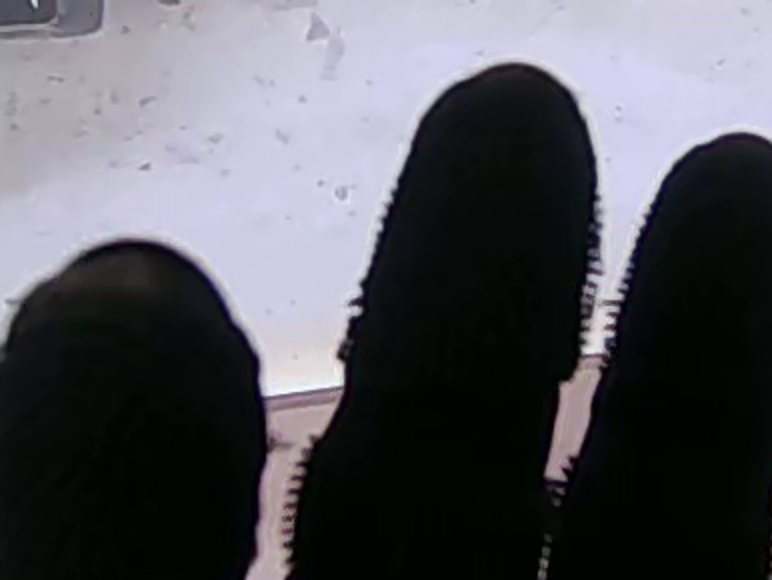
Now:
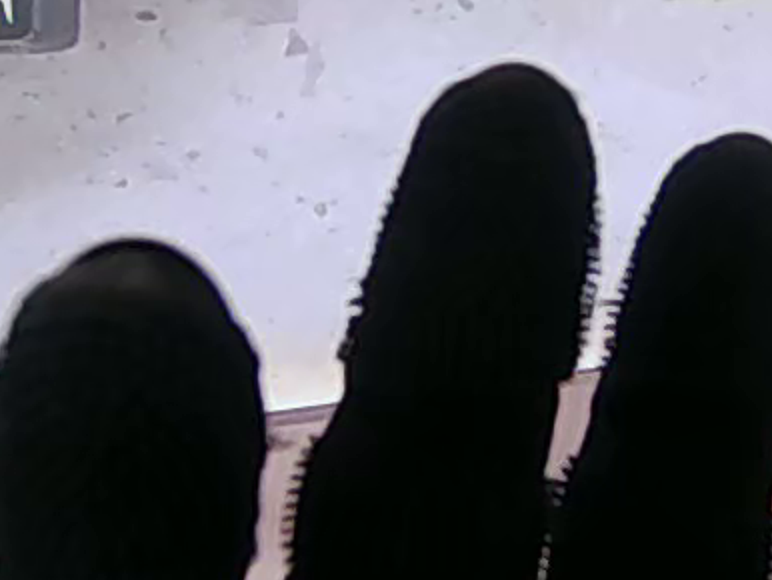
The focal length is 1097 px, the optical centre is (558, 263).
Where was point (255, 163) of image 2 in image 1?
[276, 146]
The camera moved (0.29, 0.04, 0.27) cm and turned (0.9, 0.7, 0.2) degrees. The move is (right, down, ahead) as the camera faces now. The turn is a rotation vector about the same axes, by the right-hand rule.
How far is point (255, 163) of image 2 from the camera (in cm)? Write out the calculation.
In image 1: (276, 146)
Lens distortion: small
With the camera's turn undone = (276, 146) rotated by (-0.9, -0.7, -0.2) degrees = (262, 164)
Disparity in x = 262 − 255 = 7 px, too small to triangulate
Depth by eye ≈ 53.7 cm
